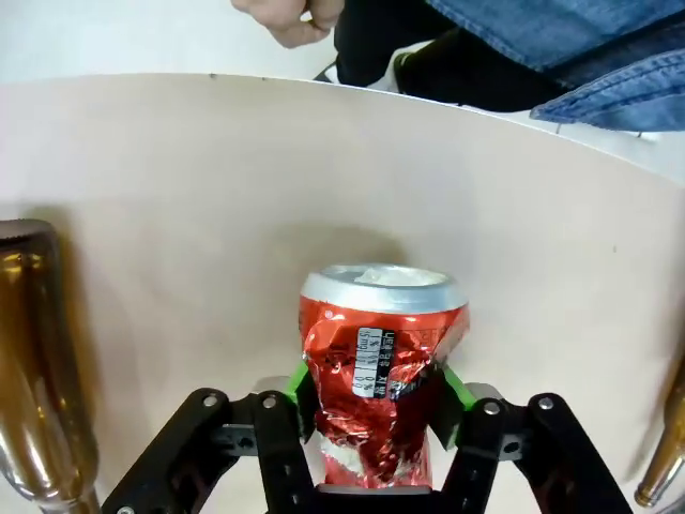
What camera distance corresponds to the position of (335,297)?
0.103m

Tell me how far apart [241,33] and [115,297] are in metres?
0.948

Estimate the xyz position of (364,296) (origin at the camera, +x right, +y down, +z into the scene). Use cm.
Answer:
(0.6, 0.9, 10.0)

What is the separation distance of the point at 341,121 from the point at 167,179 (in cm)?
6.7

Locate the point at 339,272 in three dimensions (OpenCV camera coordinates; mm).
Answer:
(-1, 3, 117)

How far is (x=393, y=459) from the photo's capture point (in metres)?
0.113

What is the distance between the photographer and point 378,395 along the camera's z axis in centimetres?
10.6

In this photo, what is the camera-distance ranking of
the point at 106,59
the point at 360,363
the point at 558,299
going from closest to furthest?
the point at 360,363 → the point at 558,299 → the point at 106,59

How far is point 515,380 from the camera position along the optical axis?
6.80 inches

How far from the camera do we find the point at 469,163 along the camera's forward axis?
5.65 inches

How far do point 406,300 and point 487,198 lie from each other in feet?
0.241

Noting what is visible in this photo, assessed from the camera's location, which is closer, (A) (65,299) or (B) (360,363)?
(B) (360,363)

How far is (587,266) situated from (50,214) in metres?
0.241

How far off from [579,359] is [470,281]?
0.288 ft

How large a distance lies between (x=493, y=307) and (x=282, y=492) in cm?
12.1

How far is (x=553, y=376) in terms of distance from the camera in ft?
0.579

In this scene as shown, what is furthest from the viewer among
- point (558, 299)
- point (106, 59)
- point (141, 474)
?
point (106, 59)

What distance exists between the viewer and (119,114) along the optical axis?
0.122 metres

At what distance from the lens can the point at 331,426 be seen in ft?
0.377

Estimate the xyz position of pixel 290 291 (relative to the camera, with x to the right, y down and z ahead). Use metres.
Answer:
(-0.020, 0.011, 0.147)

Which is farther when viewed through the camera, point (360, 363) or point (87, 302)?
point (87, 302)

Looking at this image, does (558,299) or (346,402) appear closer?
(346,402)

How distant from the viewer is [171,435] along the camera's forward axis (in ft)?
0.292
